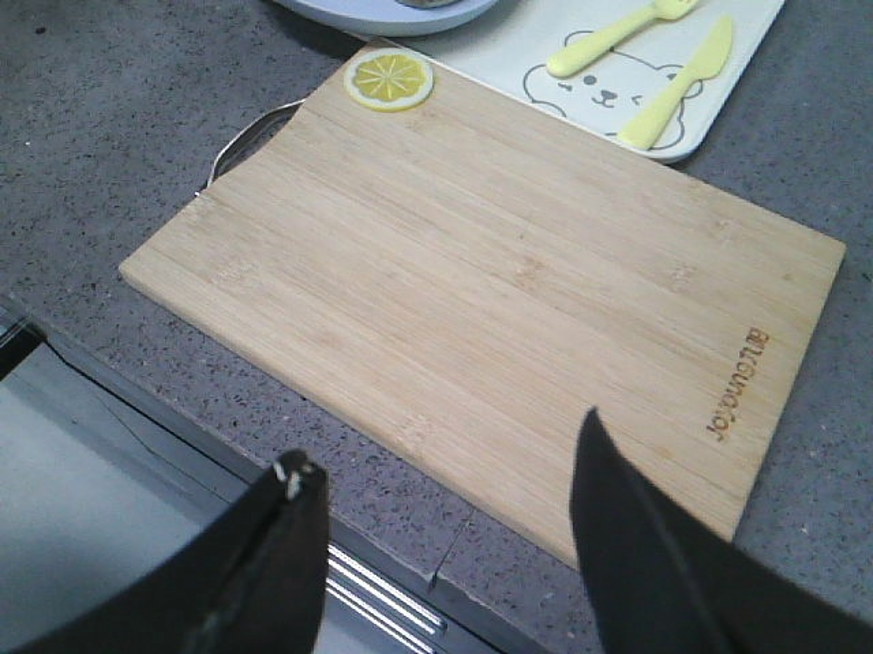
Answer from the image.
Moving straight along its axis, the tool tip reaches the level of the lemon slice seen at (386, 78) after 0.37 m.
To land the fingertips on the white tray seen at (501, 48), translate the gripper 0.04 m to the right, 0.08 m up and 0.43 m forward.
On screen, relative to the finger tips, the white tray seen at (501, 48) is higher.
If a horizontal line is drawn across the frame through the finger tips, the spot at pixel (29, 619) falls below it.
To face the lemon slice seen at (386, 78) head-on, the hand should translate 0.04 m to the left and 0.06 m up.
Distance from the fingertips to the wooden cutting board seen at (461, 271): 0.26 m.
